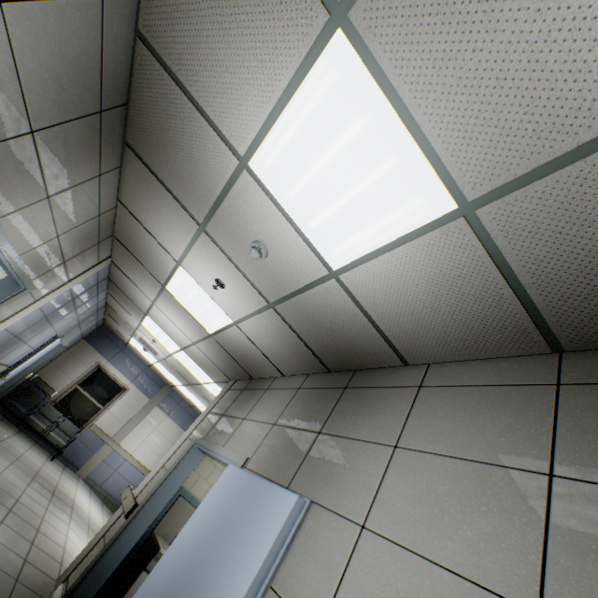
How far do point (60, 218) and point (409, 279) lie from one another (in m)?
3.35

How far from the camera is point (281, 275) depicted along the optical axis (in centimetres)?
262

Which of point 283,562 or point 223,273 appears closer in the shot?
point 283,562

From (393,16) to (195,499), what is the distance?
585cm

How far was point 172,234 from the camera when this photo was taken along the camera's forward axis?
3270mm

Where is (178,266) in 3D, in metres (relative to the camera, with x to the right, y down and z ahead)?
(-1.50, -0.40, 3.73)

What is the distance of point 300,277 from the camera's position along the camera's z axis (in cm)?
249

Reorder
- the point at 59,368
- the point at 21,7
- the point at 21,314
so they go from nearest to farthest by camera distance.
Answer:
1. the point at 21,7
2. the point at 21,314
3. the point at 59,368

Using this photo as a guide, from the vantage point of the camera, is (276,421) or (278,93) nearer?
(278,93)

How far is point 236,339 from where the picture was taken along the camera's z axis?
4.16 m

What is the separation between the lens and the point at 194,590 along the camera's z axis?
185 cm

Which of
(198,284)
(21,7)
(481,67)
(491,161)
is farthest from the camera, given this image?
(198,284)

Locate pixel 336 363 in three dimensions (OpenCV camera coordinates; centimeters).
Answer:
(39, 65, 305)

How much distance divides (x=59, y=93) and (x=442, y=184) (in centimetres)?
233

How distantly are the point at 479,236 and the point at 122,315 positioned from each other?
7.85 meters

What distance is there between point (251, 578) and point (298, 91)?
2.55 meters

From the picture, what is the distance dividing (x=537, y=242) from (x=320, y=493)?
6.41ft

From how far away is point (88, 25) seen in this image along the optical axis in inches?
64.6

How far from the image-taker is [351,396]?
2654 mm

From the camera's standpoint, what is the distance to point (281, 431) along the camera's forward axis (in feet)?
9.84

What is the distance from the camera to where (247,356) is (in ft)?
14.3

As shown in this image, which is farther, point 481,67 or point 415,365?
point 415,365

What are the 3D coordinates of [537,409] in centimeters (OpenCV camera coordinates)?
(120, 56, 150)
